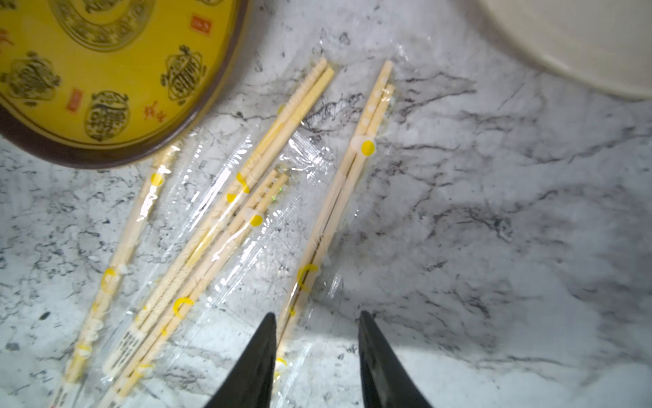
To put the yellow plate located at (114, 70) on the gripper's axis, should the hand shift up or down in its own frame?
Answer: Up
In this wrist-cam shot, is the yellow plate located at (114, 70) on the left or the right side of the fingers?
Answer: Left
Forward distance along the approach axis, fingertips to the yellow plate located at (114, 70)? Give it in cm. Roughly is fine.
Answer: 6 centimeters
